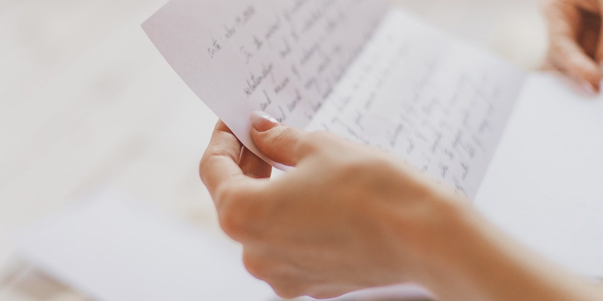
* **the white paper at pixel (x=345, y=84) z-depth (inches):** 12.4
